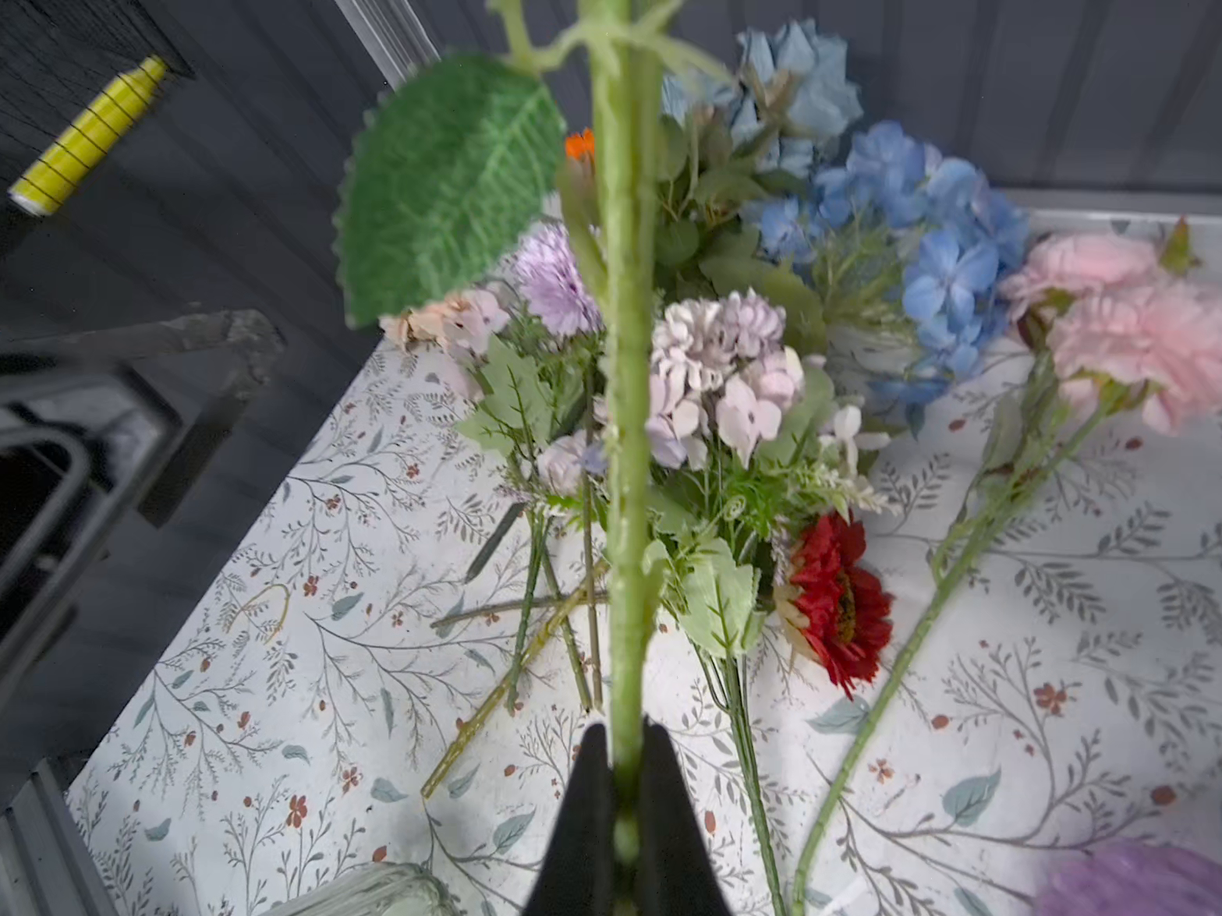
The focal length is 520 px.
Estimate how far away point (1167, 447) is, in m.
0.285
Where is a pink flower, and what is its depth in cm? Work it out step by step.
Position in the image: (1163, 333)
Opposite edges: (1136, 286), (1161, 432)
Span in pixels = √((1161 − 1136)² + (432 − 286)²) = 148 px
Real span ≈ 6.8 cm
Depth = focal length × real span ÷ span in pixels = 520 × 6.8 ÷ 148 = 23.9 cm
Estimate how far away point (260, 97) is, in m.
0.494
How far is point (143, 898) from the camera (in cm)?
38.3
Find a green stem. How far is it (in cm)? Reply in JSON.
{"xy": [731, 664], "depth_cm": 28.2}
